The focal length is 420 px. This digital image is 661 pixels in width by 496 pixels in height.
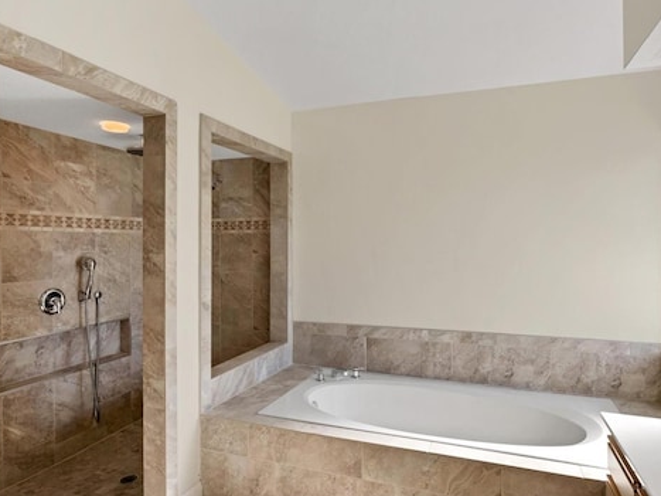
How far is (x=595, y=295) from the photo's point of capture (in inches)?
101

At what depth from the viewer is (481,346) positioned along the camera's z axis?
2.83 m

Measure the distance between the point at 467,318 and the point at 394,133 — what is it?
1418mm

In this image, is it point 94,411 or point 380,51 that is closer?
point 380,51

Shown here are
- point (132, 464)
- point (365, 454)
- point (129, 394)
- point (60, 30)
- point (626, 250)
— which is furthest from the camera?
point (129, 394)

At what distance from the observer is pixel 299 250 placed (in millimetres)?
3366

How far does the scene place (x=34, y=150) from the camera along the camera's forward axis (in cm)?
304

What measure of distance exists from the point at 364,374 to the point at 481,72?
2.22 metres

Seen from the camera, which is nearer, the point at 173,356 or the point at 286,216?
the point at 173,356

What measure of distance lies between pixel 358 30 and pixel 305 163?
3.82 feet

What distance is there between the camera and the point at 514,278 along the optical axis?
9.02 feet

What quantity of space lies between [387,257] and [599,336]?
1.45m

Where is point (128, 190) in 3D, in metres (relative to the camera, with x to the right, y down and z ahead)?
(-1.78, -0.51, 3.76)

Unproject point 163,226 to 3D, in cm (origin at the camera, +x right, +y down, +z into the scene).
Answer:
(-84, -11, 216)

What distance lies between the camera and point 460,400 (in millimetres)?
2697

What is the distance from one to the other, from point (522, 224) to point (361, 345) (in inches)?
56.6

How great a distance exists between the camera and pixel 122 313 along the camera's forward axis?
3701 millimetres

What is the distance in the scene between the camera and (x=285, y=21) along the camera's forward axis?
2375 mm

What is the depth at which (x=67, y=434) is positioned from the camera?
10.2 feet

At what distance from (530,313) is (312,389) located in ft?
5.02

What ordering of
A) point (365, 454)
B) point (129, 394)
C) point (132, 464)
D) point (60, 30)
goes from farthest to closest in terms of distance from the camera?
point (129, 394) > point (132, 464) > point (365, 454) > point (60, 30)

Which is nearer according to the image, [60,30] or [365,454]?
[60,30]

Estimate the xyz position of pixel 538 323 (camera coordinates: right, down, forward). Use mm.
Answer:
(1374, 498, 2706)
